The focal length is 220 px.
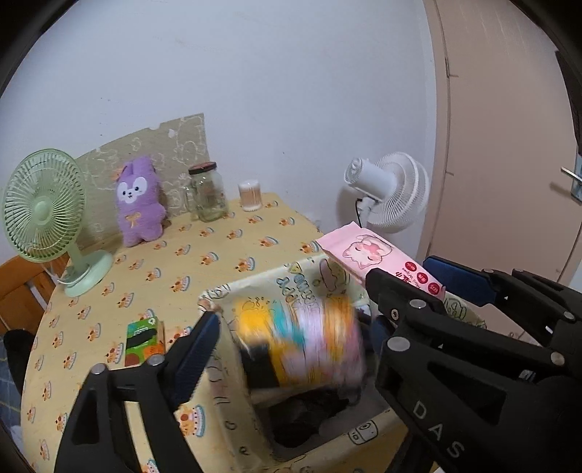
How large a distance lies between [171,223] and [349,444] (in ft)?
2.07

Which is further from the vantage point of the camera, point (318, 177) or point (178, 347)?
point (318, 177)

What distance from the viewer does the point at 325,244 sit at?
5.90 inches

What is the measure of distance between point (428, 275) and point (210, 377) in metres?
0.15

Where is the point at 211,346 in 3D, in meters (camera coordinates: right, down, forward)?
(-0.037, 0.042, 0.091)

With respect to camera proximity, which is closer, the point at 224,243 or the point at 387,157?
the point at 224,243

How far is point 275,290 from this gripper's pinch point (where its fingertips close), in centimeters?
7.3

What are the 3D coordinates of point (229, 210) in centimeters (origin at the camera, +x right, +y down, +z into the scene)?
(-17.5, -12.0, 58.6)

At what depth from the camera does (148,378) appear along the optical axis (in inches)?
2.26

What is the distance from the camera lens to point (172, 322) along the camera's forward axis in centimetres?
27.5

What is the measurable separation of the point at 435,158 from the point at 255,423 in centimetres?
124.3

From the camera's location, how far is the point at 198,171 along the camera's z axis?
0.47 meters

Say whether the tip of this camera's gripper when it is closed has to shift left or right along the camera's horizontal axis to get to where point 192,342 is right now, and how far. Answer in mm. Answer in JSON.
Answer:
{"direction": "left", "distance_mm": 42}

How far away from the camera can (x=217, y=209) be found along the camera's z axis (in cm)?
53.0

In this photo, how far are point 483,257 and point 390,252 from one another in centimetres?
108.7

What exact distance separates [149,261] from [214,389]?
404 millimetres

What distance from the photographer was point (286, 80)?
0.53 meters

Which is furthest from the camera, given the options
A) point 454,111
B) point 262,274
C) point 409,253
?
point 409,253

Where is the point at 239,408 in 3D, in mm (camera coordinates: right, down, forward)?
(-33, 93, 111)

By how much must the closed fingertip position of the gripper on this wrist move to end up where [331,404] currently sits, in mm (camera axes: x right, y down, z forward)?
(32, 88, 22)

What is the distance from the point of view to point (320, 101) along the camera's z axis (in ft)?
1.99

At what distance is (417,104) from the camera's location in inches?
29.74

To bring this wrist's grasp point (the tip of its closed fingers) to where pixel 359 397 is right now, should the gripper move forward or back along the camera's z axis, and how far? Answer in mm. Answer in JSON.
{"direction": "forward", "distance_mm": 42}

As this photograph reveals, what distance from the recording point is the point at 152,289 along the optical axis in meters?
0.34

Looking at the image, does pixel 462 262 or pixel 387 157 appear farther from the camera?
pixel 462 262

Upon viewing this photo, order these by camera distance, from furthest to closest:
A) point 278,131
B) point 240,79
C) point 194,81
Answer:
point 278,131
point 240,79
point 194,81

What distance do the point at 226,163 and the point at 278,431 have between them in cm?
63.7
